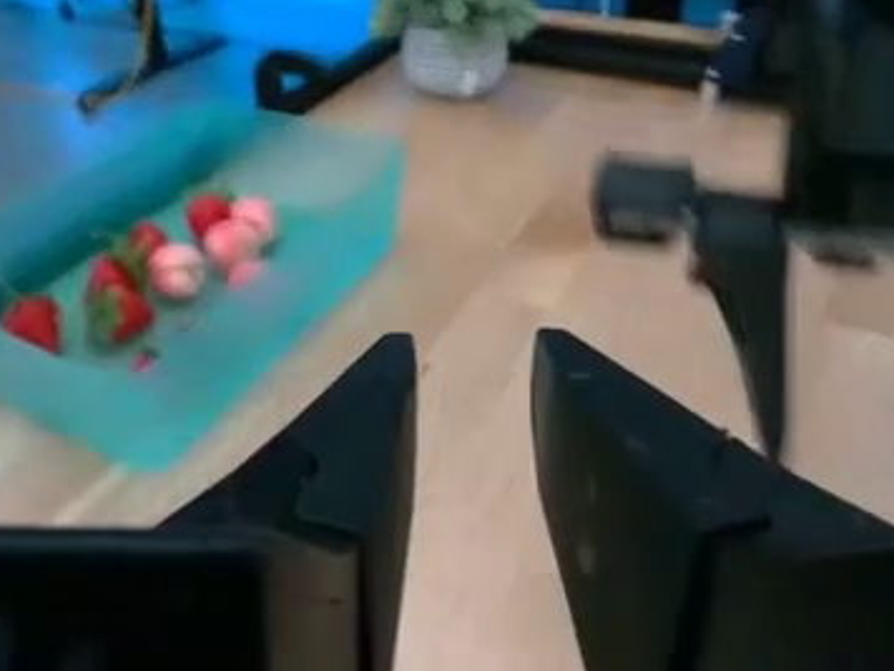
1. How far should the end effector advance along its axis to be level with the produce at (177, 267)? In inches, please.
13.8 inches
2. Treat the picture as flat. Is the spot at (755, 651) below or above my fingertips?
below
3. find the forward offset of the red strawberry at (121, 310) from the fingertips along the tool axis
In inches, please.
12.3 inches
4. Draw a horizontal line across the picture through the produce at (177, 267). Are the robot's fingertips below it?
yes
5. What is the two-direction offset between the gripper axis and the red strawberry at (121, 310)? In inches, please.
left: 6.0 inches, down: 5.5 inches
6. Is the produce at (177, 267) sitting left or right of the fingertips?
left
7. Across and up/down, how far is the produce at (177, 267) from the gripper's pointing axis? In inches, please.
left: 5.1 inches, down: 5.2 inches
